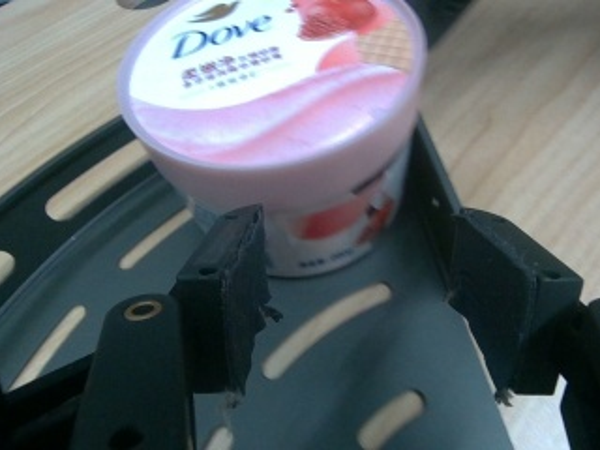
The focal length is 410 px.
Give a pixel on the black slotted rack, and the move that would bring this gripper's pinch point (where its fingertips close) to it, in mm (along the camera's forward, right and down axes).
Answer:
(66, 272), offset (68, -116, 13)

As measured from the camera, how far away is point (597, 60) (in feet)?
0.677

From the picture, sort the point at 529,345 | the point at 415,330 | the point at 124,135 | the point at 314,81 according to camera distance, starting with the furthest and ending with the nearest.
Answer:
the point at 124,135, the point at 415,330, the point at 314,81, the point at 529,345

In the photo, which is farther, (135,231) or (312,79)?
(135,231)

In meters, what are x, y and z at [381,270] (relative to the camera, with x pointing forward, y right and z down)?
(0.160, 0.032, 0.018)

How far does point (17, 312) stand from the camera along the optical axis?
173mm

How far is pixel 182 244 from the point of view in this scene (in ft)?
0.593

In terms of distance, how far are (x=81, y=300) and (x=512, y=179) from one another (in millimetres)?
192

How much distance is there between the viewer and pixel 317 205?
0.392 ft

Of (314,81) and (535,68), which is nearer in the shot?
(314,81)

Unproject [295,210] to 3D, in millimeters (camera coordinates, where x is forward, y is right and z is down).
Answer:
(120, -1, -4)

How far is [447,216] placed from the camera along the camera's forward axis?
0.428 ft

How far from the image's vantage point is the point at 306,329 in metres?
0.153

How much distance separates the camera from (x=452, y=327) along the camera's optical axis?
14.4 centimetres

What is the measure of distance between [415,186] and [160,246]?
11.3 cm

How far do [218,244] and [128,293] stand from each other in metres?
0.105

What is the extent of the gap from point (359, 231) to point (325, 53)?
6.0cm

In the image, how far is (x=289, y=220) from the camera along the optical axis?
4.90 inches
